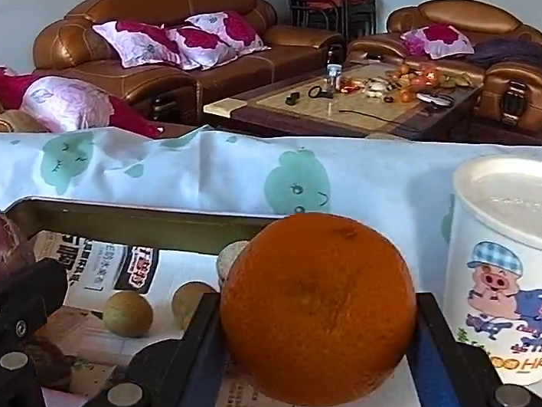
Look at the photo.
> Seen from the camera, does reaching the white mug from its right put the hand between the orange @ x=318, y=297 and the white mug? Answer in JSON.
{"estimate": "no"}
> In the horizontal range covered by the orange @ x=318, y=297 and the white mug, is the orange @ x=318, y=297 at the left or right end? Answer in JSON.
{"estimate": "left"}
